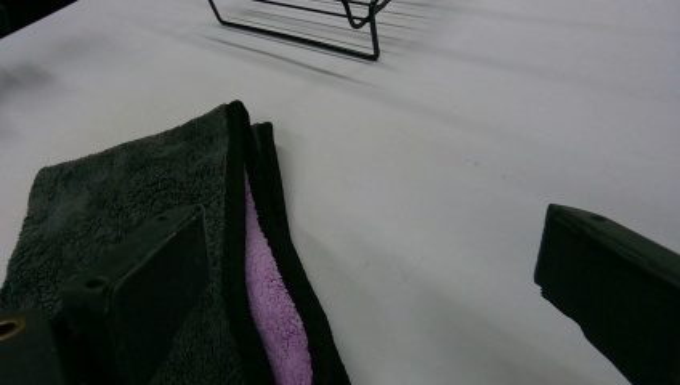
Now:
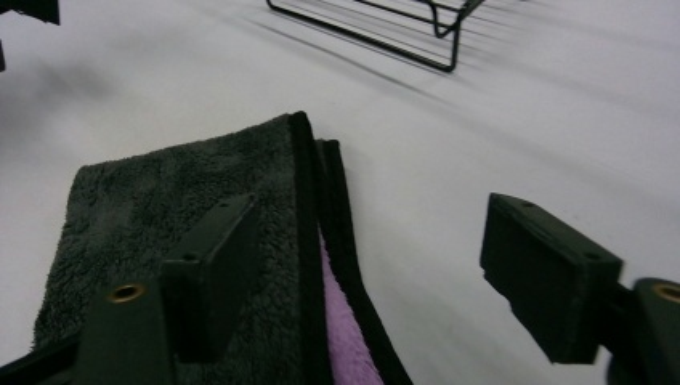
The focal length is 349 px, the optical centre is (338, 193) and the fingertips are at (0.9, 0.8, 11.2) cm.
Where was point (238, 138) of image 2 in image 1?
[183, 129]
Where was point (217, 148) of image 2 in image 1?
[164, 139]
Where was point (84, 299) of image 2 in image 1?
[40, 274]
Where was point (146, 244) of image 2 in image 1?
[99, 224]
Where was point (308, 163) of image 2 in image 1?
[240, 140]
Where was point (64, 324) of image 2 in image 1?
[22, 297]
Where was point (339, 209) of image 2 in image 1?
[270, 178]
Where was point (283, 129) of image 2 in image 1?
[220, 116]
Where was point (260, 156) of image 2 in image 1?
[201, 141]
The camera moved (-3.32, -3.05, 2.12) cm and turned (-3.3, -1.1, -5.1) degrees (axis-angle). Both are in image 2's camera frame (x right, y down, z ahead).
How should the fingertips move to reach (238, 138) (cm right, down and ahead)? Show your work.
Match in image 1: (183, 129)
Lens distortion: small
Without the rotation = (183, 129) rotated by (3.3, 1.1, 5.1) degrees = (196, 95)
Shift in y = 95 - 138 = -43 px
Pixels from centre = 95 - 193 = -98 px
Depth = (focal length * move down - pixels from centre * move ahead) / shift = (349 * (-3.05) - (-98) * 2.12) / (-43) = (-1064.45 - (-207.76)) / (-43) = -856.69 / (-43) = 19.9 cm
Right of the camera = (x - centre x) * depth / focal length = (238 - 338) * 19.9 / 349 = -5.7 cm
Down from the camera = (y - centre y) * depth / focal length = (138 - 193) * 19.9 / 349 = -3.1 cm
From the fingertips = (right, down, depth) - fingertips = (-5.7, -3.1, 19.9) - (0.9, 0.8, 11.2) = (-6.6, -3.9, 8.7) cm
Would the fingertips close on that exact spot? no
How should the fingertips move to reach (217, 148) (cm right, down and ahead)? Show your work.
Match in image 1: (164, 139)
Lens distortion: small
Without the rotation = (164, 139) rotated by (3.3, 1.1, 5.1) degrees = (177, 104)
Shift in y = 104 - 148 = -44 px
Pixels from centre = 104 - 193 = -89 px
Depth = (focal length * move down - pixels from centre * move ahead) / shift = (349 * (-3.05) - (-89) * 2.12) / (-44) = (-1064.45 - (-188.68)) / (-44) = -875.77 / (-44) = 19.9 cm
Right of the camera = (x - centre x) * depth / focal length = (217 - 338) * 19.9 / 349 = -6.9 cm
Down from the camera = (y - centre y) * depth / focal length = (148 - 193) * 19.9 / 349 = -2.6 cm
From the fingertips = (right, down, depth) - fingertips = (-6.9, -2.6, 19.9) - (0.9, 0.8, 11.2) = (-7.8, -3.4, 8.7) cm
Would the fingertips close on that exact spot? no
